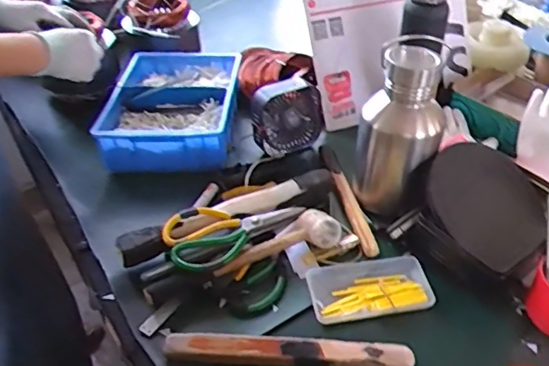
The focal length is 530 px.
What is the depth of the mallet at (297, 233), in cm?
70.1
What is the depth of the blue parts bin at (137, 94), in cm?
94.9
